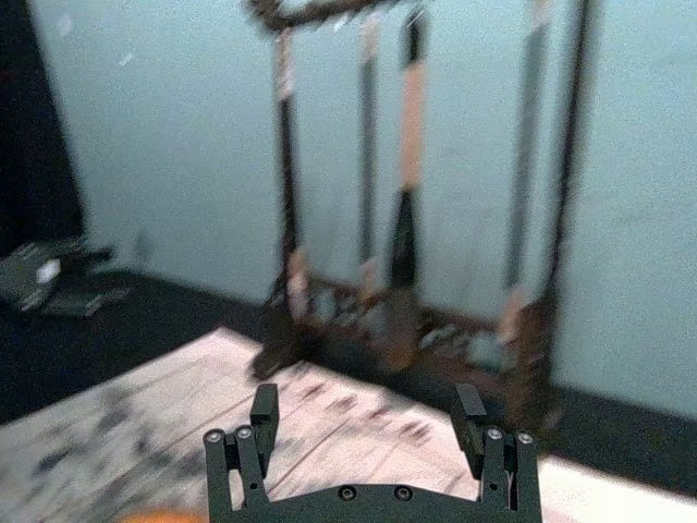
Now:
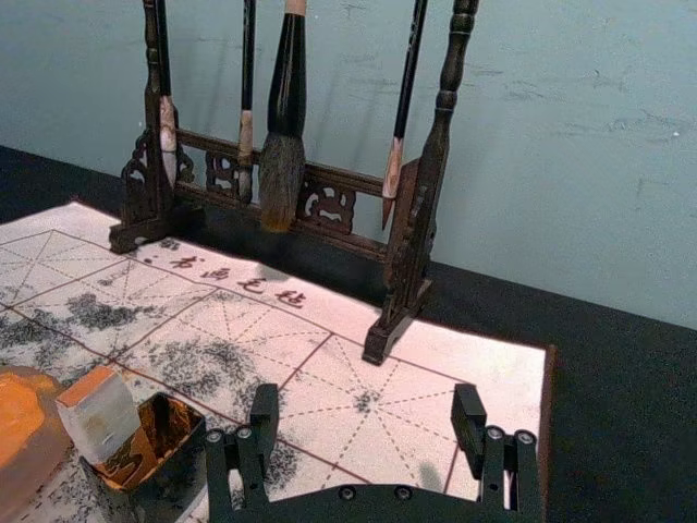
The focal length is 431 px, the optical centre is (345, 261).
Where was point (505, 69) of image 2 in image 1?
[612, 193]
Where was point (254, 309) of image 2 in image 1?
[382, 445]
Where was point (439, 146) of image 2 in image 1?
[552, 295]
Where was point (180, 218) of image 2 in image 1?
[308, 344]
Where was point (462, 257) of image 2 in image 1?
[589, 377]
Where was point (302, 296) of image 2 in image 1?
[425, 430]
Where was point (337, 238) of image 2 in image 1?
[456, 369]
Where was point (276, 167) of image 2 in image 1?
[396, 314]
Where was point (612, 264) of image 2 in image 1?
out of view
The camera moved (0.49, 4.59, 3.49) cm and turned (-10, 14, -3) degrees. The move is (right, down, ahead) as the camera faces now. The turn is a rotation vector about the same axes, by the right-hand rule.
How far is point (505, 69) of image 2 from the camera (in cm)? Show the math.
In image 1: (612, 193)
Lens distortion: small
Corrected for the turn = (612, 193) rotated by (10, -14, 3) degrees = (495, 136)
Shift in y = 136 - 69 = 67 px
Pixels from centre = 136 - 261 = -125 px
Depth = (focal length * move down - pixels from centre * move ahead) / shift = (431 * 4.59 - (-125) * 3.49) / 67 = (1978.29 - (-436.25)) / 67 = 2414.54 / 67 = 36.0 cm
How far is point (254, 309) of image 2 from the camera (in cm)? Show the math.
In image 1: (382, 445)
Lens distortion: small
Corrected for the turn = (382, 445) rotated by (10, -14, 3) degrees = (269, 362)
Shift in y = 362 - 309 = 53 px
Pixels from centre = 362 - 261 = 101 px
Depth = (focal length * move down - pixels from centre * move ahead) / shift = (431 * 4.59 - 101 * 3.49) / 53 = (1978.29 - 352.49) / 53 = 1625.8 / 53 = 30.7 cm
